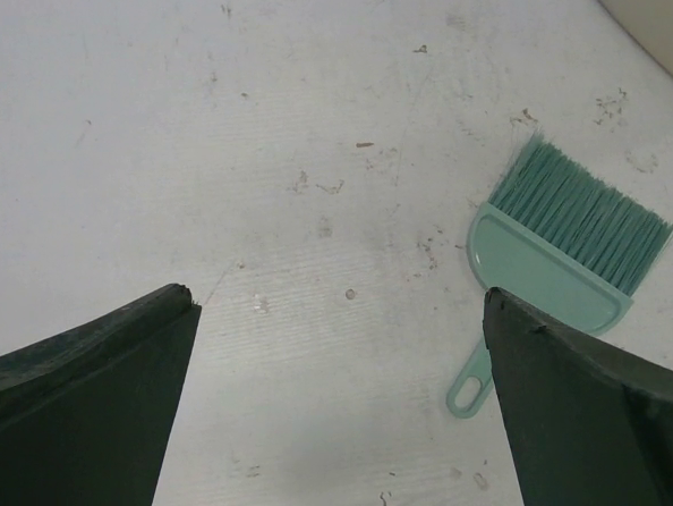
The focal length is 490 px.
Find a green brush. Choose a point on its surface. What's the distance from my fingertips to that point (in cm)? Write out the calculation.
Where the fingertips would meet: at (336, 295), depth ~ 14.9 cm
Green brush: at (567, 242), depth ~ 34.7 cm
Ahead = object depth - fingertip depth = 34.7 - 14.9 = 19.8 cm
Right of the fingertips ~ 15.7 cm
Down from the fingertips ~ -1.5 cm
Straight-line distance = sqrt(ahead**2 + right**2 + down**2) = sqrt(19.8**2 + 15.7**2 + (-1.5)**2) = 25.3 cm
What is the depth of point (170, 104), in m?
0.363
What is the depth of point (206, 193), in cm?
34.8
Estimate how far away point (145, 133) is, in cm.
35.7
